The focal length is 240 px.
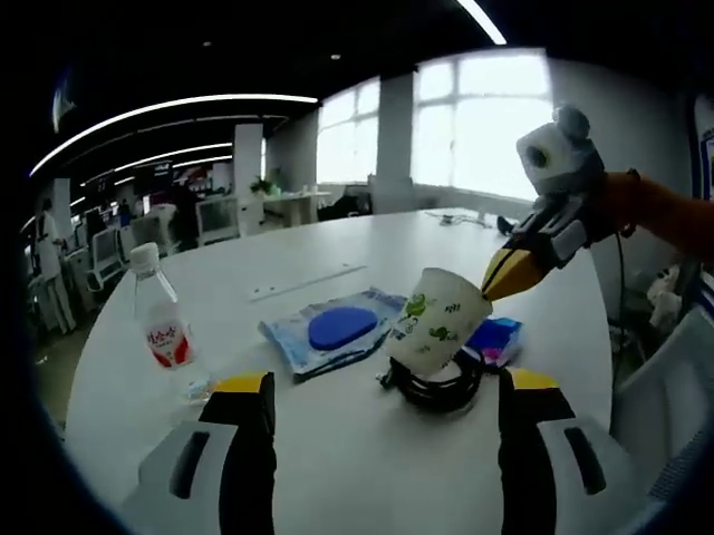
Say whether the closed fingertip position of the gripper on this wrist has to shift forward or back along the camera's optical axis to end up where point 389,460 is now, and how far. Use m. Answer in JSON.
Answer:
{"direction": "forward", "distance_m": 0.034}

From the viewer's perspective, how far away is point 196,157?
13.254ft

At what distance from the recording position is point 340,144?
146.05 inches

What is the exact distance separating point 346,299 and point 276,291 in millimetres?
160

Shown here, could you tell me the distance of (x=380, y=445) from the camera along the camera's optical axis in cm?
17.4

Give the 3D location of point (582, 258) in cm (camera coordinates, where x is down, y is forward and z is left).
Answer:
(-6.7, 75.8, -89.6)

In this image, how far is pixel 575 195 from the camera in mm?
147

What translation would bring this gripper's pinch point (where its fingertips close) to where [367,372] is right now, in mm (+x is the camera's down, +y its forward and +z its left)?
(67, 139, 12)

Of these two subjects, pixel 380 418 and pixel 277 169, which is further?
pixel 277 169

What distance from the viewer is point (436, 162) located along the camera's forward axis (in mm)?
2573

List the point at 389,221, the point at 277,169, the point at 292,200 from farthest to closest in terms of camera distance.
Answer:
the point at 277,169, the point at 292,200, the point at 389,221

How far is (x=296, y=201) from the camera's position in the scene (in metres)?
3.546

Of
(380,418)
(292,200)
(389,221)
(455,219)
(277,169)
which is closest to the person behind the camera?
(380,418)

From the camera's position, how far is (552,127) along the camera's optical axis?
131mm

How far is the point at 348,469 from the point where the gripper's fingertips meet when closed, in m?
0.121

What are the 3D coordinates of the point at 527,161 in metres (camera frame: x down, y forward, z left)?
(-0.105, 0.172, -0.138)

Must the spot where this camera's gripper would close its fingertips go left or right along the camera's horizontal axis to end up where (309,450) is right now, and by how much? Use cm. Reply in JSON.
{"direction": "left", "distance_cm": 6.0}

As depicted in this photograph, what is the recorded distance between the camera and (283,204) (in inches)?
153.73

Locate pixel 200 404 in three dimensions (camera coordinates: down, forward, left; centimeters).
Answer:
(14.9, 18.1, 20.5)

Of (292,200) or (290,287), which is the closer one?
(290,287)

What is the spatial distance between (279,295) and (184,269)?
424mm

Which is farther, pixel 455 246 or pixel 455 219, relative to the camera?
pixel 455 219

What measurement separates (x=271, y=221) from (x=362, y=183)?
7.522 feet

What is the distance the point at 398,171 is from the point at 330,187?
159.4 cm

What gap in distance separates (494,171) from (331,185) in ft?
9.424

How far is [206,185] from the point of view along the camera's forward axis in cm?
439.0

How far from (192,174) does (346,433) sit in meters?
6.483
